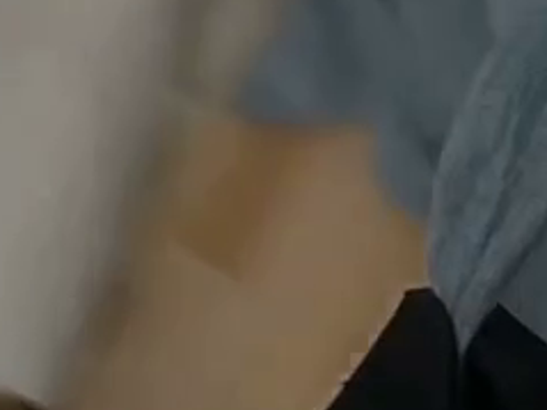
From where this photo was taken, how far away is the surface at (246,248)? Roughly is fine.
=> about 326mm
Please give distance of the surface at (53,202) from the surface at (58,312). Roughly is fine.
=> about 52mm
Quick one: depth of the surface at (53,202)? Roughly is fine.
=> about 300mm
Report the depth value at the surface at (156,74). Roughly is fine.
=> about 311mm
Camera-to-surface at (355,14) range? Roughly is fine.
=> about 290mm
The surface at (58,312) — depth? Roughly is fine.
=> about 325mm
camera to the surface at (5,287) distance pls
Roughly is fine.
=> about 316mm
